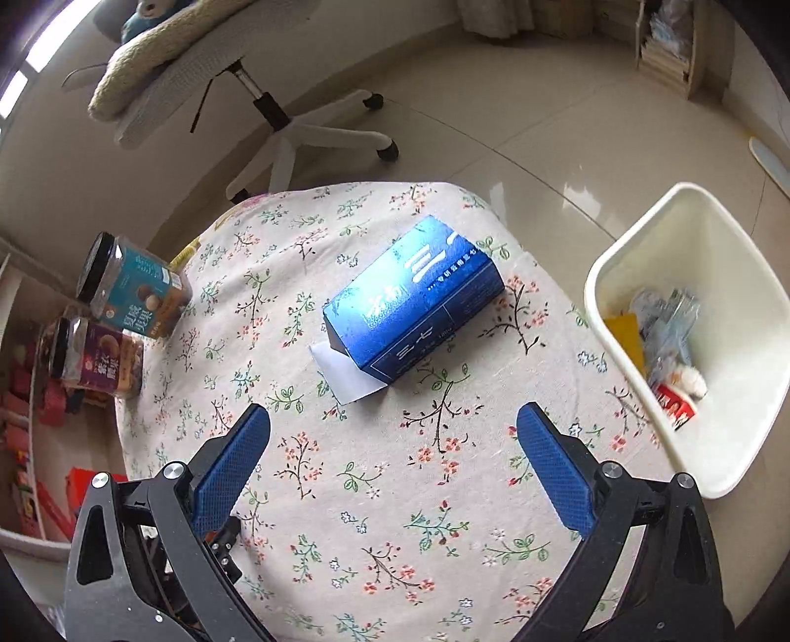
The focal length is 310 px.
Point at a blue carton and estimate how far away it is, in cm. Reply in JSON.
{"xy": [414, 301], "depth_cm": 18.6}
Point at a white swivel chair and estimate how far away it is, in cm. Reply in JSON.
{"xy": [296, 129], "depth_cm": 64.3}
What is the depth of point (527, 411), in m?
0.10
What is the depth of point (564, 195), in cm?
50.1
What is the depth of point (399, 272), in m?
0.20
